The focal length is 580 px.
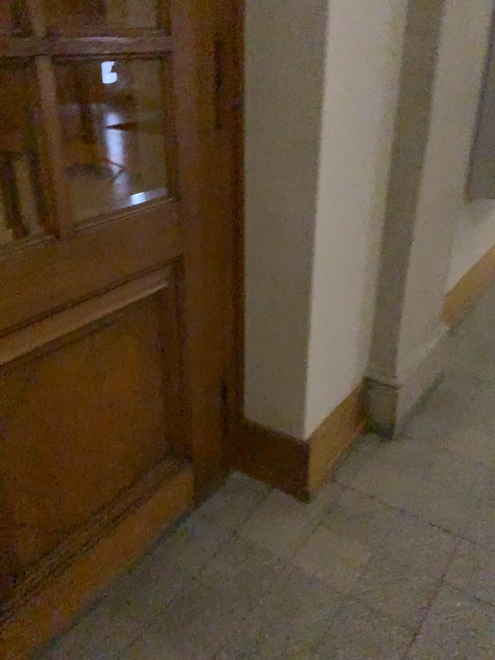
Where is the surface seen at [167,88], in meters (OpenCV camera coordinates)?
(-0.20, -0.59, 1.43)

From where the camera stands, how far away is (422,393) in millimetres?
2586

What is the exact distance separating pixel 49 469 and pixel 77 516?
0.65ft

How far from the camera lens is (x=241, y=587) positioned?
5.58 ft

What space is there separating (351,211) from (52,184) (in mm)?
968

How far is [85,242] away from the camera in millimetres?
1263

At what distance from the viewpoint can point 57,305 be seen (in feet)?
4.14

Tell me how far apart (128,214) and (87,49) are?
0.36m

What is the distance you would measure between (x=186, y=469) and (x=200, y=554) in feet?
0.84

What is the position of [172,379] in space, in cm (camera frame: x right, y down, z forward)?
(-22, 14, 170)

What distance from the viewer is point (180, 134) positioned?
146 centimetres

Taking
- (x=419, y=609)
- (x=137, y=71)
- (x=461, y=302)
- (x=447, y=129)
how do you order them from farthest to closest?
(x=461, y=302) > (x=447, y=129) > (x=137, y=71) > (x=419, y=609)

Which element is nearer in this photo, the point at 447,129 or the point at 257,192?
the point at 257,192

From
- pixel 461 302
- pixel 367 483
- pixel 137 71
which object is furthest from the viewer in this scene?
pixel 461 302

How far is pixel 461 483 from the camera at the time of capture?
81.9 inches

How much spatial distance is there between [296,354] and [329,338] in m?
0.19

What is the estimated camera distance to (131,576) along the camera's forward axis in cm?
174

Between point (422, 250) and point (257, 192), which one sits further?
point (422, 250)

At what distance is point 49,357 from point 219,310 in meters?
0.66

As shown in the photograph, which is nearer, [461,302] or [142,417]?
[142,417]

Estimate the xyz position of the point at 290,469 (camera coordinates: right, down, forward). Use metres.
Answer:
(0.15, 0.48, 2.03)

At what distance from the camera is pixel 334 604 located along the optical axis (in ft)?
5.40

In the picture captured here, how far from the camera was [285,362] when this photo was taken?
190 centimetres
